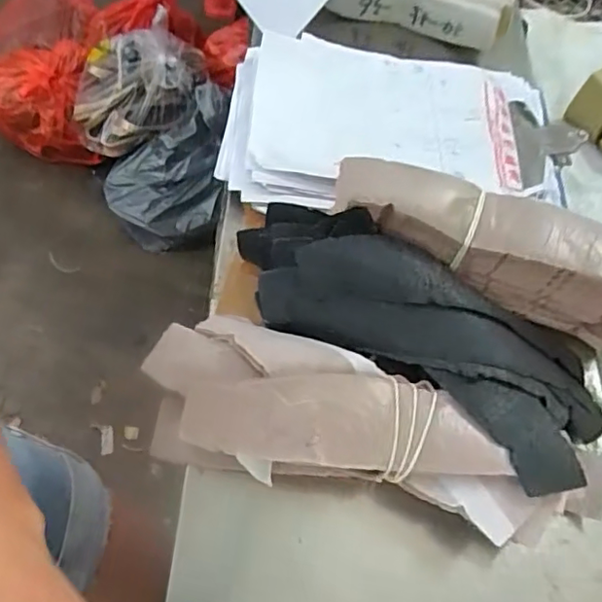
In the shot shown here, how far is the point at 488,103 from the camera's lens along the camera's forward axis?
0.471 meters

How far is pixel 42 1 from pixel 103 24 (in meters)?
0.163

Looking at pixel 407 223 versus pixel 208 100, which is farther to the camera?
pixel 208 100

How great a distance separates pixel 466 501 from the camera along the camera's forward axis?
0.994 ft

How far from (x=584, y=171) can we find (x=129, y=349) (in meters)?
0.800

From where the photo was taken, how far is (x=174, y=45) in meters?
1.190

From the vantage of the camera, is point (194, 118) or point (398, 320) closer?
point (398, 320)

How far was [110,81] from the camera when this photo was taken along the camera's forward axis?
113.6 cm

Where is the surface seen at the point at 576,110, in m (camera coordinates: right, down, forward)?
(0.204, -0.150, 0.509)

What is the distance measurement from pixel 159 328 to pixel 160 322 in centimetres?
1.3

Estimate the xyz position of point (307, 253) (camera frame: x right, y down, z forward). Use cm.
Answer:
(0.0, -2.8, 33.2)

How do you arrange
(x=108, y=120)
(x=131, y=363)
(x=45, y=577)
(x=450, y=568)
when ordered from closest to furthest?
(x=45, y=577), (x=450, y=568), (x=131, y=363), (x=108, y=120)

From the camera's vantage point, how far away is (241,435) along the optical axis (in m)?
0.288

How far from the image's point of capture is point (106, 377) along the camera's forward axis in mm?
1028

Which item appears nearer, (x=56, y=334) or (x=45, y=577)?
(x=45, y=577)

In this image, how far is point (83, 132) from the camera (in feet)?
3.810

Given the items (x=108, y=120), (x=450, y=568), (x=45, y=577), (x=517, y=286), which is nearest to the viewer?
(x=45, y=577)

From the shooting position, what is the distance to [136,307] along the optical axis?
111.5 cm

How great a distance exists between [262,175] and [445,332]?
0.155 meters

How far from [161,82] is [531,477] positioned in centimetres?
109.1

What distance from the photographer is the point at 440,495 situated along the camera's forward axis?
303 mm

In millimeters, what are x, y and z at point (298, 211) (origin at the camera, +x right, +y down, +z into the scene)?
(-6, -55, 353)

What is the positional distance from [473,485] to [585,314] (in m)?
0.125
